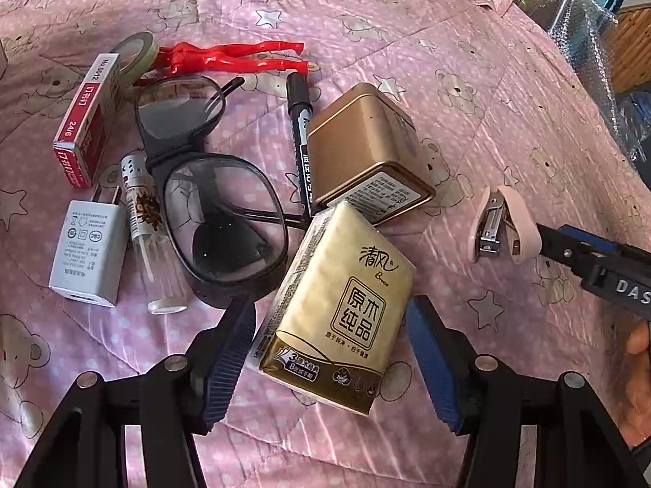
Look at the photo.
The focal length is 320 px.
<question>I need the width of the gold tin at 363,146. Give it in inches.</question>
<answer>Around 2.2 inches.</answer>
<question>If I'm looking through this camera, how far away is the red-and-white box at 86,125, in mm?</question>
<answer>Around 115 millimeters.</answer>
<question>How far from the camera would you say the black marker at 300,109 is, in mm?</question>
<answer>Around 189 millimeters.</answer>
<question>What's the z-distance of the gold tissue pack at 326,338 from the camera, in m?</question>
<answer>Around 0.109 meters.</answer>
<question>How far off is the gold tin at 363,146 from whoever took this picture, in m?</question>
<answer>Around 0.134 meters.</answer>
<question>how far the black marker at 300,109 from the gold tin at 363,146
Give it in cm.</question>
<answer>Around 7.4 centimeters.</answer>
